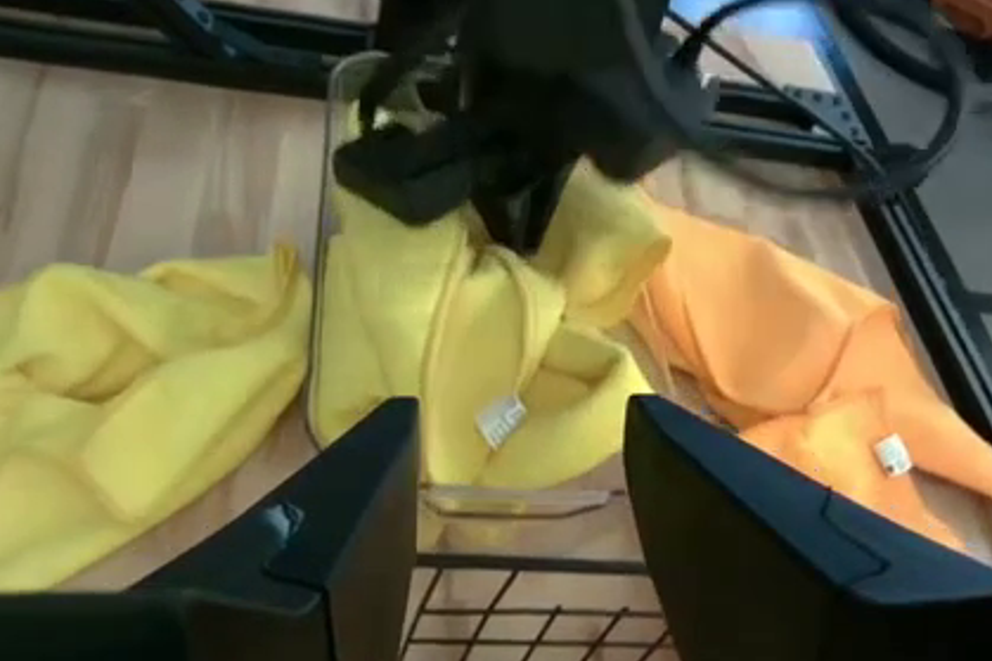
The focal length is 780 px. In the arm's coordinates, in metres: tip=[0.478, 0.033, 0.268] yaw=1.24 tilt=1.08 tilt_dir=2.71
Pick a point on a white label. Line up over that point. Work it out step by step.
White label: pixel (893, 453)
Going straight down, the gripper lands: below the picture
Gap right in the picture: about 0.291 m
Gap up in the picture: about 0.171 m
Picture right, in the arm's axes = (cos(yaw), sin(yaw)) = (cos(1.24), sin(1.24)) = (0.325, 0.946)
Picture up, in the arm's axes = (-sin(yaw), cos(yaw)) = (-0.946, 0.325)
Move = gap right * picture right + gap up * picture up = 0.291 * (0.325, 0.946) + 0.171 * (-0.946, 0.325) = (-0.067, 0.331) m
Goal = tip + move = (0.478, 0.033) + (-0.067, 0.331) = (0.411, 0.364) m
Length of the move = sqrt((-0.067)^2 + 0.331^2) = 0.338 m
Lined up before moving (within 0.02 m)? 0.338 >= 0.02, so no
